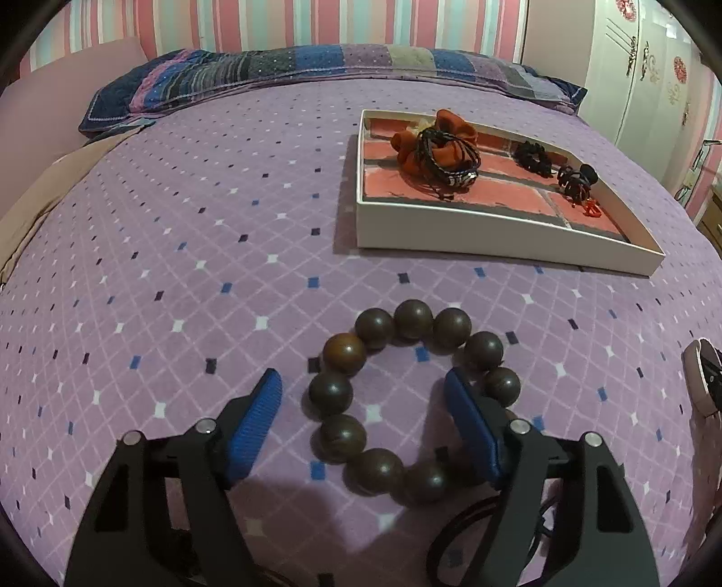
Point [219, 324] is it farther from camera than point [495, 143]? No
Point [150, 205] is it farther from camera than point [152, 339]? Yes
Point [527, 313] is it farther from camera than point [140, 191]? No
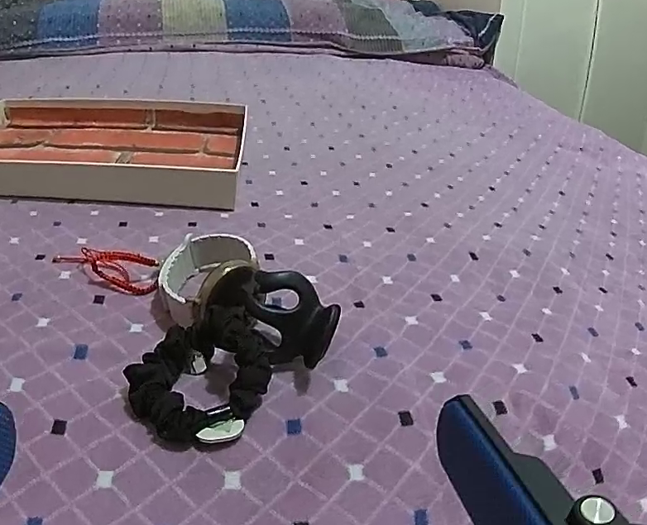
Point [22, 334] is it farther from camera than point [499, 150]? No
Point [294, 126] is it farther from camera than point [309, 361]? Yes
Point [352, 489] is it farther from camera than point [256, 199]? No
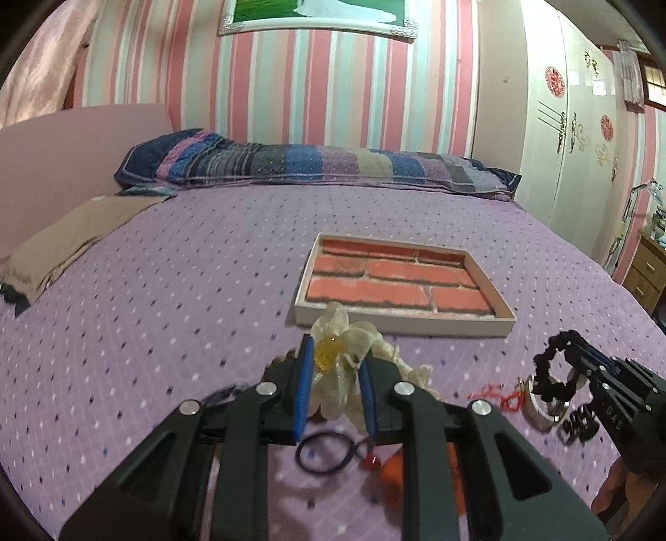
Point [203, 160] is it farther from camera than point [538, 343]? Yes
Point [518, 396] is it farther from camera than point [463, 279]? No
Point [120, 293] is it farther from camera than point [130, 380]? Yes
